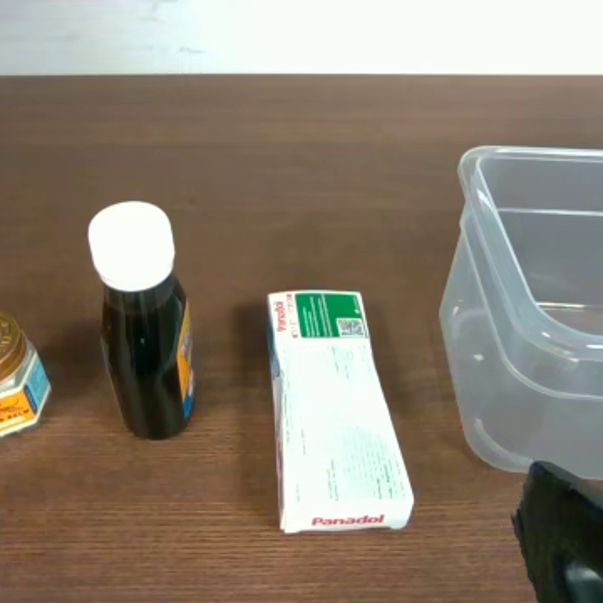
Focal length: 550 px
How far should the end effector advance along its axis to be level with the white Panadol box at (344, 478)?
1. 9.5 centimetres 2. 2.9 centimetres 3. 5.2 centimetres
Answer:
1. 9.5 centimetres
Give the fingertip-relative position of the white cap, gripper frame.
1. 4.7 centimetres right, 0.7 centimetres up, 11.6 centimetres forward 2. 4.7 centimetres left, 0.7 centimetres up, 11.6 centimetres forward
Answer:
2. 4.7 centimetres left, 0.7 centimetres up, 11.6 centimetres forward
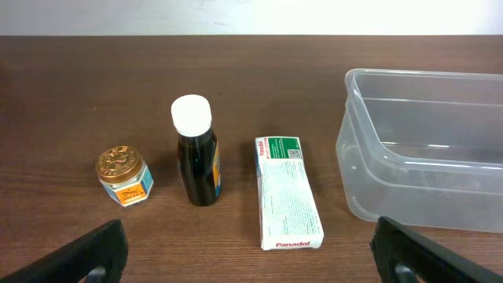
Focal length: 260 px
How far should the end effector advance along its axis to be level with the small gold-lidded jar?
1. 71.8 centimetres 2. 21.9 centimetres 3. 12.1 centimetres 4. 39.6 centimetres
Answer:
3. 12.1 centimetres
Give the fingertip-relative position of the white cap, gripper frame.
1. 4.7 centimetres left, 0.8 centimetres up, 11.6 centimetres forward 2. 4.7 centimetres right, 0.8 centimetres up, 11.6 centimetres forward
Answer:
1. 4.7 centimetres left, 0.8 centimetres up, 11.6 centimetres forward
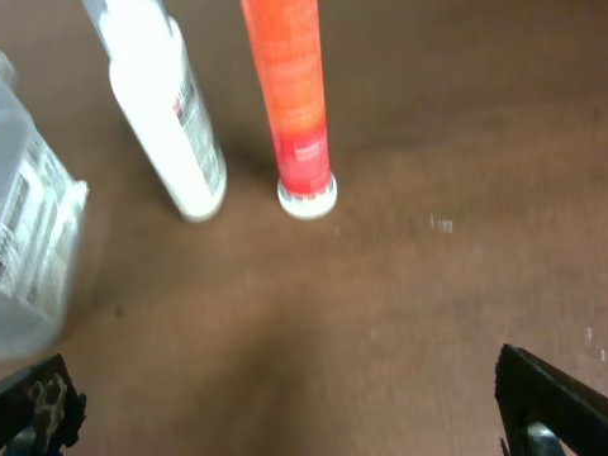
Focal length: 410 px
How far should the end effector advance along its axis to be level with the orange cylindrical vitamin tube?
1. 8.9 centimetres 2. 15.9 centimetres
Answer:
1. 8.9 centimetres
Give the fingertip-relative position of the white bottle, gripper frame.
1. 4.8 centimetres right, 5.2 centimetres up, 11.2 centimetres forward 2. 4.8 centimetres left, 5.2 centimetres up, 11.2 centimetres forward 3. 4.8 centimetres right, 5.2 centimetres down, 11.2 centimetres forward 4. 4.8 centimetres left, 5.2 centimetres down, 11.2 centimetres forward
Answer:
2. 4.8 centimetres left, 5.2 centimetres up, 11.2 centimetres forward
